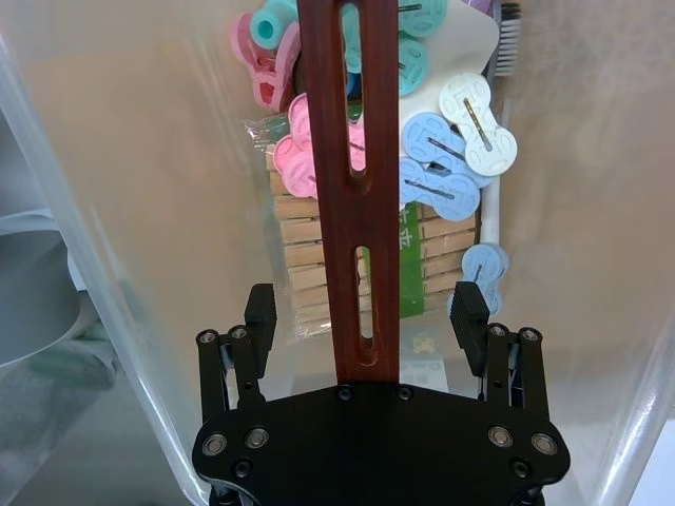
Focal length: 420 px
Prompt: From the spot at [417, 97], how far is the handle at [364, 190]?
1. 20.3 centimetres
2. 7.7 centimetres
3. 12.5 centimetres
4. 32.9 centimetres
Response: 3

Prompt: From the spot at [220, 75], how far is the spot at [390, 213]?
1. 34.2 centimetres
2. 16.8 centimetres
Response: 2

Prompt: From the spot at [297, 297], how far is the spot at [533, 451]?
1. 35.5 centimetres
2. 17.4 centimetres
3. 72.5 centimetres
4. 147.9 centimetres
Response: 2

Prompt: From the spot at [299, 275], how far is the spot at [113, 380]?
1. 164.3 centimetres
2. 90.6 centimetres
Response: 2

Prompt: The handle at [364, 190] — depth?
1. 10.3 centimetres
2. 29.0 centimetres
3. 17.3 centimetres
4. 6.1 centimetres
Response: 1

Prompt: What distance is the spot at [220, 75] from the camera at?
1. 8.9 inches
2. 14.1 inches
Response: 1

